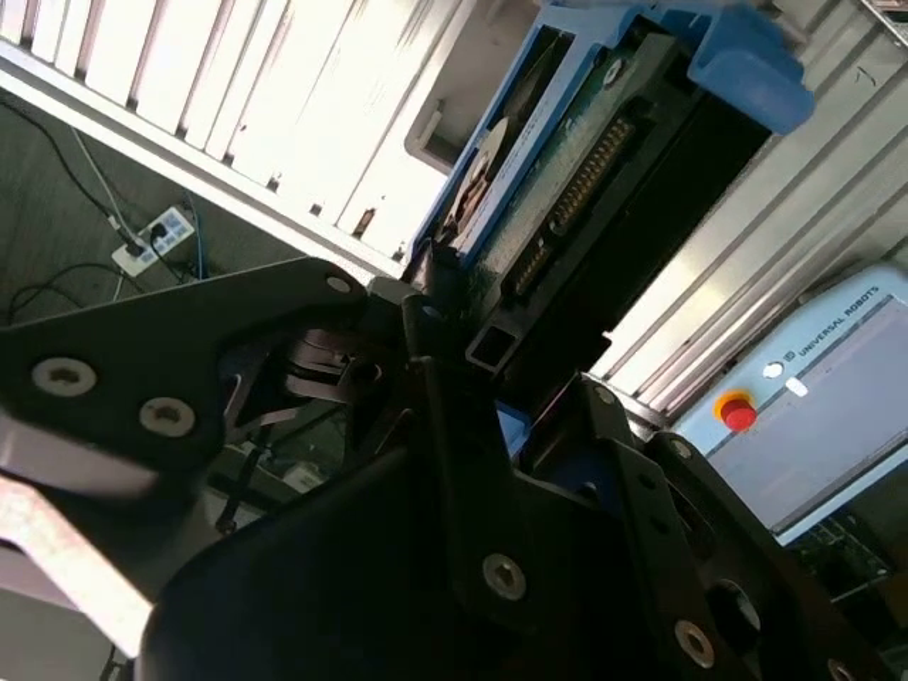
- distant one of the disk, the red stop button: the red stop button
